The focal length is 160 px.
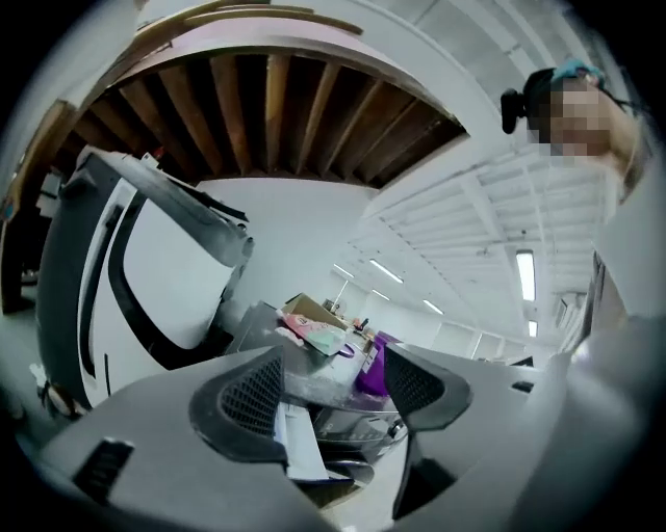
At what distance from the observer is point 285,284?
1.54 m

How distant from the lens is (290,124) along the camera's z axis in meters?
0.87

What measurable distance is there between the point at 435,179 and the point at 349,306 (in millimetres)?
5783

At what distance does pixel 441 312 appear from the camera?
475.0cm

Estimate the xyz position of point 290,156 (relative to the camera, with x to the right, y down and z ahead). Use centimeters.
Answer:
(-36.2, -102.1, 122.8)

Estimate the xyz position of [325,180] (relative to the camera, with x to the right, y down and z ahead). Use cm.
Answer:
(-6.1, -97.6, 159.9)

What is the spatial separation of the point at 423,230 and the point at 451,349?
15.540 ft

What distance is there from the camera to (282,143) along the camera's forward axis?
1102 millimetres

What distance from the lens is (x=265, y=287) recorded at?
147.3 centimetres

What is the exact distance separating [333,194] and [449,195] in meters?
1.31

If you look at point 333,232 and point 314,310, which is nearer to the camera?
point 314,310

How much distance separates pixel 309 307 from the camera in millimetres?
1153

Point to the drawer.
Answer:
(299, 448)

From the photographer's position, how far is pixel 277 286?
151.2 centimetres

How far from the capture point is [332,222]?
1.69m

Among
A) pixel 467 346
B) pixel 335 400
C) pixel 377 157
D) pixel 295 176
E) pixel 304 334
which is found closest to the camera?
pixel 335 400

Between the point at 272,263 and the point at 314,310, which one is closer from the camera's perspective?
the point at 314,310

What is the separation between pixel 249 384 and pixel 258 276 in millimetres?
1539
